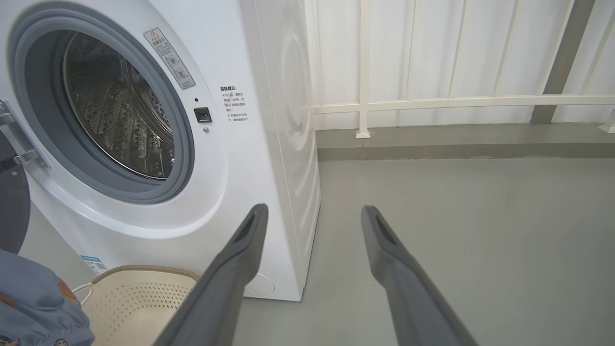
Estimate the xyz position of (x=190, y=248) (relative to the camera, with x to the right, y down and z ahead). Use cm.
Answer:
(-23.7, 15.3, 47.0)

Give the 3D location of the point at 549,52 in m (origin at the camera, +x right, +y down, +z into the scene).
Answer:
(0.970, -0.484, 0.894)

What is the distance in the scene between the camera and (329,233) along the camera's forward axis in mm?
716

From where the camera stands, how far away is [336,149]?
3.429 ft

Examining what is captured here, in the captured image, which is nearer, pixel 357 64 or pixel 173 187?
pixel 173 187

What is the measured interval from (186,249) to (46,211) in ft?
1.14

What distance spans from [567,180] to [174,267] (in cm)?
125.0

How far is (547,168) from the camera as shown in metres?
0.86

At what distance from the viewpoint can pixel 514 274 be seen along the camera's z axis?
1.742ft

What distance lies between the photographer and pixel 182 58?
301mm

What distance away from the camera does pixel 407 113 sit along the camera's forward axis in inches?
43.84

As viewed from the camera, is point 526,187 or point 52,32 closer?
point 52,32

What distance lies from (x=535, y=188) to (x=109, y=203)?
4.028ft

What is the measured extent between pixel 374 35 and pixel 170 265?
103.3 cm

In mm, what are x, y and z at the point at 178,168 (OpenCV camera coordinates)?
(-219, -7, 394)

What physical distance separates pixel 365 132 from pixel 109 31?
959mm

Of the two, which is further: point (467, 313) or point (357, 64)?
point (357, 64)

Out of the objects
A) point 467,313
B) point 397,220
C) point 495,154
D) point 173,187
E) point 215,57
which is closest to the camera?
point 215,57

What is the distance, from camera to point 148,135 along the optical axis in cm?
53.9

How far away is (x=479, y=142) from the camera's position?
37.76 inches

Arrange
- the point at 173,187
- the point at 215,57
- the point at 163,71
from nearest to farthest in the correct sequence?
1. the point at 215,57
2. the point at 163,71
3. the point at 173,187

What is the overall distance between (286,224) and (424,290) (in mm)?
361

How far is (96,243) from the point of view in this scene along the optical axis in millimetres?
521
